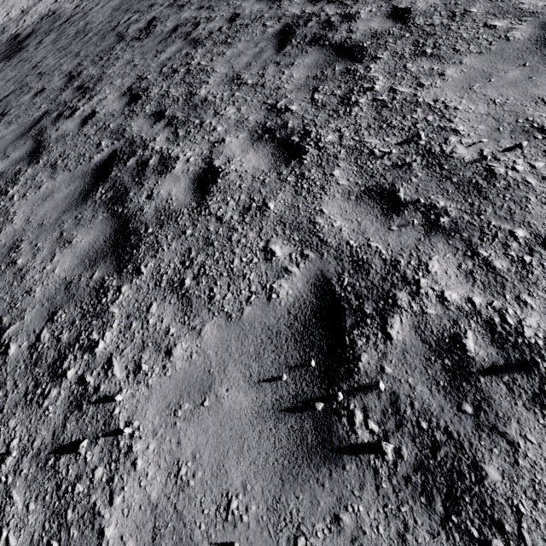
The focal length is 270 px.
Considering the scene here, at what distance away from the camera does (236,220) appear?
2729mm

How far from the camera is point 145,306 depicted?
2.44m

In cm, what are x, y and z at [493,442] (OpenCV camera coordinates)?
(113, 87, 140)

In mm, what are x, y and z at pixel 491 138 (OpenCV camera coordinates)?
(1957, -1202, 2441)

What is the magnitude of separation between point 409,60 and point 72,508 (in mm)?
5420

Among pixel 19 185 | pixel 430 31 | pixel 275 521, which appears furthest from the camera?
pixel 19 185

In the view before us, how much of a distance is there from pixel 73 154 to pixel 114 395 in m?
4.53

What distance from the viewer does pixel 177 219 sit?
297cm

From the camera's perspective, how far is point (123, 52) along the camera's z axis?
7461mm

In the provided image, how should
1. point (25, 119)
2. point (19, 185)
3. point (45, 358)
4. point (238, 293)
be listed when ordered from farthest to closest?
point (25, 119)
point (19, 185)
point (45, 358)
point (238, 293)

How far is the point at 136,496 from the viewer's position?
1.66 meters

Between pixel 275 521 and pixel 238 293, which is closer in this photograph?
pixel 275 521

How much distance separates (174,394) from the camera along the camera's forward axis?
1939 millimetres

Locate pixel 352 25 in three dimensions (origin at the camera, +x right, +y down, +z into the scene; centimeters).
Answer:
(130, -405, 446)

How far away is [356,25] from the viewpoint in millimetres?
4430

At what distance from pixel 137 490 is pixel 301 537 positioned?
3.33 feet

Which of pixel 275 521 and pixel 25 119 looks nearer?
pixel 275 521

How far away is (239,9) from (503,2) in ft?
18.5

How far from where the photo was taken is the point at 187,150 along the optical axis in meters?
3.71

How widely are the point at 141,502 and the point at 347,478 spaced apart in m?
1.23

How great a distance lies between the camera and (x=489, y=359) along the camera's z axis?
5.21 feet

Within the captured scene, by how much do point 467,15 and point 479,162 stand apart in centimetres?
299

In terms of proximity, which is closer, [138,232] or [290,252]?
[290,252]
